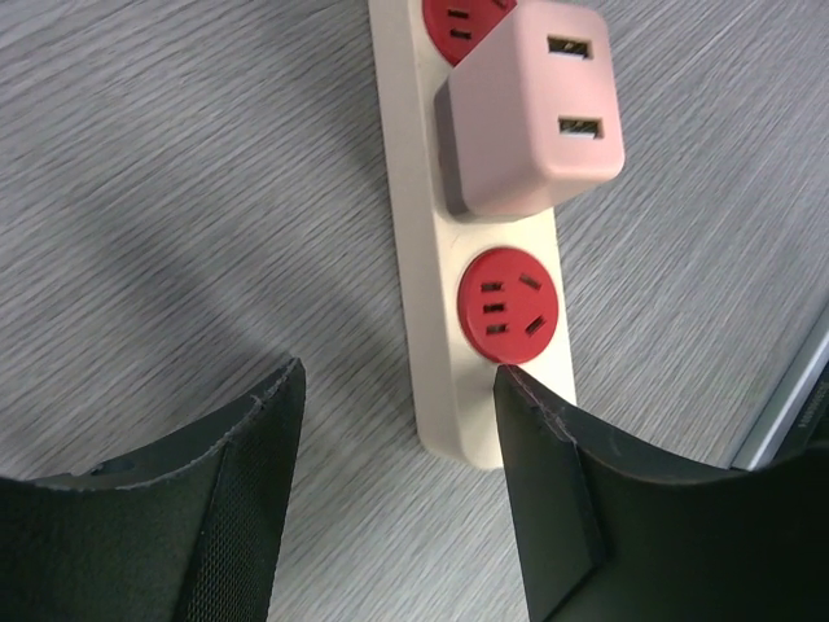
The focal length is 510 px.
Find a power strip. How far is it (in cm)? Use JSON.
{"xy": [454, 379], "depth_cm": 14.9}
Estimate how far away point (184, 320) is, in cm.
14.4
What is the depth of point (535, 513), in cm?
10.5
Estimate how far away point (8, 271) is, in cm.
12.7
